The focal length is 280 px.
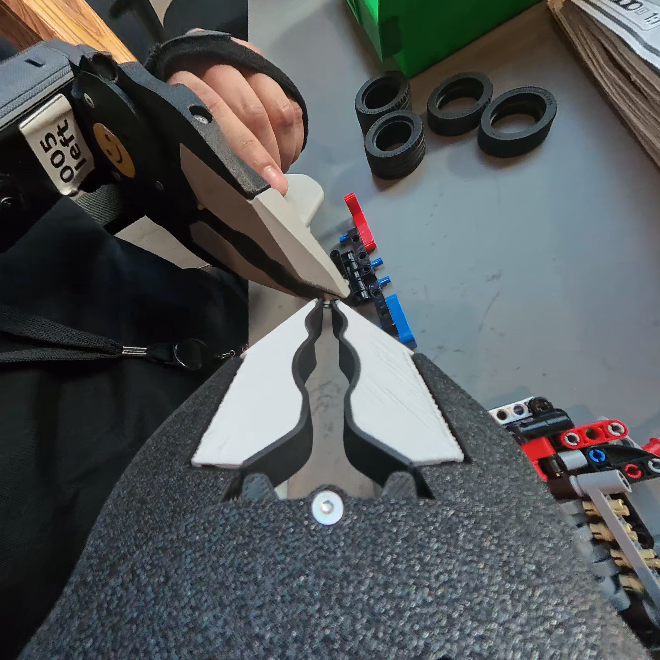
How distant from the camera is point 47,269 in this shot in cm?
19.4

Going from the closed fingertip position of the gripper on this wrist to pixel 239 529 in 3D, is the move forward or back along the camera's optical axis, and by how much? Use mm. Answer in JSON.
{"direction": "back", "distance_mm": 104}

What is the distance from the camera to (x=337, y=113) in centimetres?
26.0

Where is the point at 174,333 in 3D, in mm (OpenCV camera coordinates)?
(-134, 3, 238)

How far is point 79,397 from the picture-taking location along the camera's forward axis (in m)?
0.185

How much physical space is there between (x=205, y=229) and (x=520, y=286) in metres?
0.189

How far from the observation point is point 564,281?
0.519ft

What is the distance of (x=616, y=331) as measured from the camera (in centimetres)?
14.4

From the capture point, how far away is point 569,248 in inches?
6.35

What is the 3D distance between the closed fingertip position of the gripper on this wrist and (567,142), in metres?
0.187

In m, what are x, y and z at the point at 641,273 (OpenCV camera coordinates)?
(0.164, -0.030, 0.146)

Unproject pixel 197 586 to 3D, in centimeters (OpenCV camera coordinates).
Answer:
(-2.0, 3.9, 4.2)

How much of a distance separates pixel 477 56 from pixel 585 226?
169 millimetres

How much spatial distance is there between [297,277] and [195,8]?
52.96 inches

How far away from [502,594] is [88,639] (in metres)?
0.059

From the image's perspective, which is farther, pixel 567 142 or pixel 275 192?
pixel 567 142

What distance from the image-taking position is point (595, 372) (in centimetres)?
14.2

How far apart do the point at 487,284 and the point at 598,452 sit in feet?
0.325

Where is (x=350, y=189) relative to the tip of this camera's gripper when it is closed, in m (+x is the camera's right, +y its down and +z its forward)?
(0.017, -0.103, 0.078)

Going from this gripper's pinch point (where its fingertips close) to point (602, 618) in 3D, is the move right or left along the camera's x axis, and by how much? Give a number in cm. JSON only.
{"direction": "right", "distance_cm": 4.2}

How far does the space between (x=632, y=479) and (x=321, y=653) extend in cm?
14.1

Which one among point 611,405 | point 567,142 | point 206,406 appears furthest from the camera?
point 567,142

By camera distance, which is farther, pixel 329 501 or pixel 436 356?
pixel 436 356

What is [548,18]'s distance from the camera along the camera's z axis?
204 mm

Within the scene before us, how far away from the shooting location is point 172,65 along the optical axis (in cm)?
13.4

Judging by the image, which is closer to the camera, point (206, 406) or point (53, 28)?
point (206, 406)

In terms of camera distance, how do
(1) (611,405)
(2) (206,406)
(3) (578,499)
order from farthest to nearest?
(1) (611,405) > (3) (578,499) > (2) (206,406)
